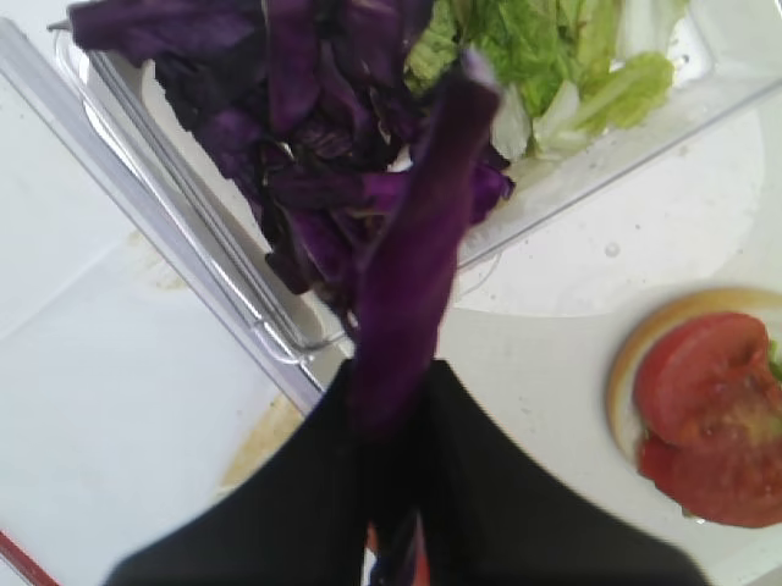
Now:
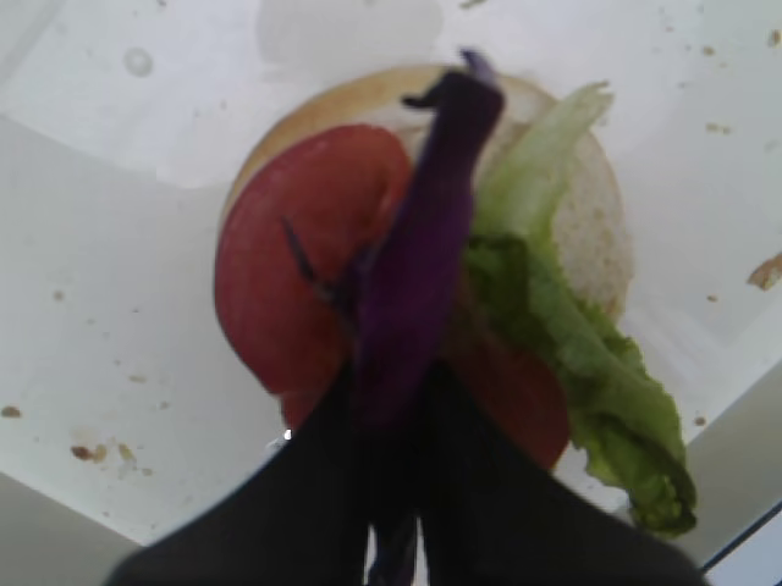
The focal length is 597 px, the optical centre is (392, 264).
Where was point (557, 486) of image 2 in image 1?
on the gripper
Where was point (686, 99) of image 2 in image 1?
out of view
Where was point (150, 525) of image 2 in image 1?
hidden
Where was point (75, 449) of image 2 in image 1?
hidden
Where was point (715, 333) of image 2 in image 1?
out of view
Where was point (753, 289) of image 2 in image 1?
out of view
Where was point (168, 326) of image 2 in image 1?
[563, 383]
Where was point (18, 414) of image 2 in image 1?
hidden
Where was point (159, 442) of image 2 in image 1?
hidden
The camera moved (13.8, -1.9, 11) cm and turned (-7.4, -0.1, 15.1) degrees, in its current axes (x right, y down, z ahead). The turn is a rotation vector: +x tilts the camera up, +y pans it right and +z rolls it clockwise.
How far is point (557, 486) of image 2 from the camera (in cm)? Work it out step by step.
In image 1: it moves with the camera, so can't triangulate
Depth ≈ 7.3 cm
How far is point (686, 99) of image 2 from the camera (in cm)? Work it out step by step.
In image 1: out of view, so can't triangulate
Depth ≈ 13.7 cm
